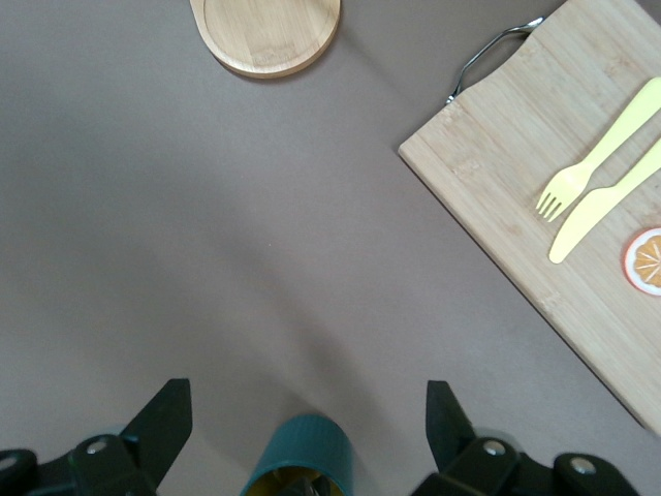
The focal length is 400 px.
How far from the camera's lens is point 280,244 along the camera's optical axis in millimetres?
370

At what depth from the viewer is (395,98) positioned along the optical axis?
37.1 centimetres

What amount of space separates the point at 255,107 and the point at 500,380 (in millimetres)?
335

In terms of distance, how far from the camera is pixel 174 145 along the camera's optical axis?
1.246 ft

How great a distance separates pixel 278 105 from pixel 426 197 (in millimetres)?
163

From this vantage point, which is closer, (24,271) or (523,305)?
(523,305)

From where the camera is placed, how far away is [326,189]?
37.0 centimetres

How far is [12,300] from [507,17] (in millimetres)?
539

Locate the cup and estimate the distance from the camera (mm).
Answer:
(305, 450), 286 mm

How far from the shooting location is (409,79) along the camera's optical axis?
0.37m

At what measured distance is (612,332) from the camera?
1.100 ft

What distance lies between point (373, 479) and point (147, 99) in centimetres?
41.3

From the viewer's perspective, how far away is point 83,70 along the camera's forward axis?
1.275 feet

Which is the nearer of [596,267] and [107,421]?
[596,267]

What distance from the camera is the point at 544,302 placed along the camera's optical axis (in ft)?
1.11

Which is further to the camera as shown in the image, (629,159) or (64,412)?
(64,412)

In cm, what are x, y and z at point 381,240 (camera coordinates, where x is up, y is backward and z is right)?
(1.1, -36.5, 4.3)

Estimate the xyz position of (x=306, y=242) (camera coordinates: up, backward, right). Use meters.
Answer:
(0.009, -0.368, -0.025)
